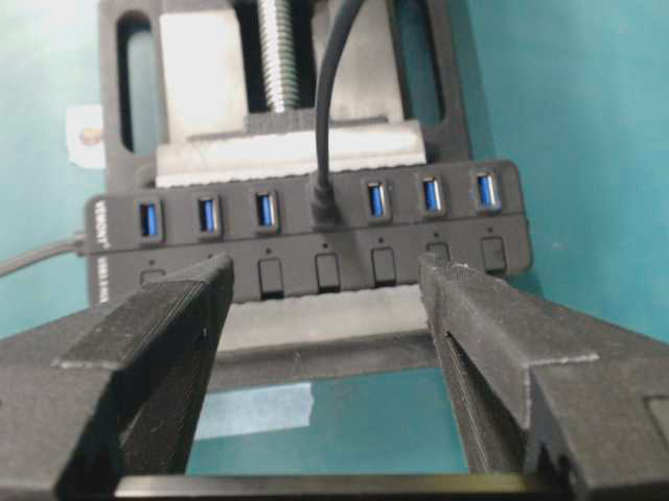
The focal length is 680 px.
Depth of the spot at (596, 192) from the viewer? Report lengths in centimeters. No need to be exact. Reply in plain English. Relative to the camera, the spot at (596, 192) sits at a depth of 31 centimeters.
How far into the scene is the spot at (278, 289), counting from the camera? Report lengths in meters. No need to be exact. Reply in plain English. The range from the camera to the spot at (278, 289) is 0.24 meters.
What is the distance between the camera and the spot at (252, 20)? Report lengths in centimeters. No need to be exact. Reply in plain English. The distance between the lens and the spot at (252, 20) is 31 centimeters.
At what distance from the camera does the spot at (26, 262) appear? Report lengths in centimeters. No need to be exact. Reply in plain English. The spot at (26, 262) is at a depth of 25 centimeters.
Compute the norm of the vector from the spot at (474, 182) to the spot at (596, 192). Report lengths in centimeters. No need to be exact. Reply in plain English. In the real scene, the spot at (474, 182) and the spot at (596, 192) are separated by 9 centimeters, point to point.
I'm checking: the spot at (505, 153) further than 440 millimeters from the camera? no
